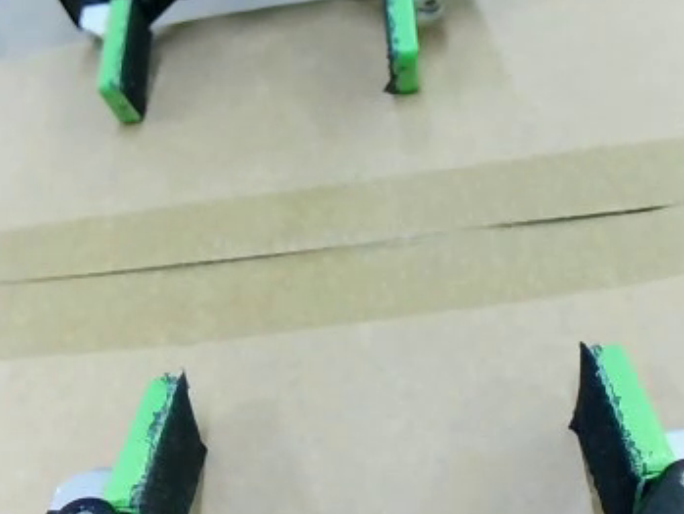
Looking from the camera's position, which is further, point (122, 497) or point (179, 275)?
point (179, 275)

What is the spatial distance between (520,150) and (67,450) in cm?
14.2

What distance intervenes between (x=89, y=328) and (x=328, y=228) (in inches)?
2.70

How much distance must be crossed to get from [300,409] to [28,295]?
0.303ft

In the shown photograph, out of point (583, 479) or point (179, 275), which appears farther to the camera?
point (179, 275)

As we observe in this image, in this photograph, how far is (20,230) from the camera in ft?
0.701

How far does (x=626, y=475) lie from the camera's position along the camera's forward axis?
104mm

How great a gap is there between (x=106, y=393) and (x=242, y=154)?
8.6 centimetres

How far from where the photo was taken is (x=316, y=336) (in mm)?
166

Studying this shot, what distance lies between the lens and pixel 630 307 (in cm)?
15.6

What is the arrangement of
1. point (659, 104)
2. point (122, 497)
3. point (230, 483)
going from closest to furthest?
point (122, 497), point (230, 483), point (659, 104)

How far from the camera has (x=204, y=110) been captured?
0.243 m

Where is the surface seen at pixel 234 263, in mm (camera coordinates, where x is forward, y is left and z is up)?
(185, 28, -2)

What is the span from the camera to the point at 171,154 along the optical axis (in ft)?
0.721

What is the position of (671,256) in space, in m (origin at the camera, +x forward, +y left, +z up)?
(0.162, -0.080, 0.000)

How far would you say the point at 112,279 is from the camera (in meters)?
0.190

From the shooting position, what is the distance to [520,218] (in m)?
0.179

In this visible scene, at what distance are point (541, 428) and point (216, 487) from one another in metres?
0.069

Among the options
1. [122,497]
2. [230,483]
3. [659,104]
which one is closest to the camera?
[122,497]

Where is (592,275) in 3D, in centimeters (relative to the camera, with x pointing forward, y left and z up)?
(16.3, -6.0, -0.5)

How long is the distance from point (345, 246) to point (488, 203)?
3.9cm

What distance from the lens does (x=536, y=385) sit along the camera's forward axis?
14.8cm
